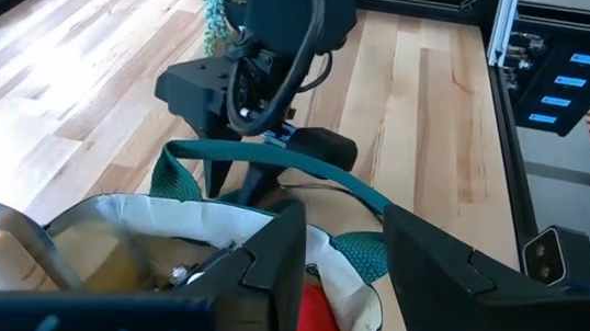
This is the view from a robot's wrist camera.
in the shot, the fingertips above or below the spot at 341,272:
above
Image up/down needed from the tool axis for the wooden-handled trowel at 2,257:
down
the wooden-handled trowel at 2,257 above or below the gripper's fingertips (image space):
below
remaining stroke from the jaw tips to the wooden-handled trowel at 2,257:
1.7cm
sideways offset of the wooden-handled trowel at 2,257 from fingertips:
12.8cm left
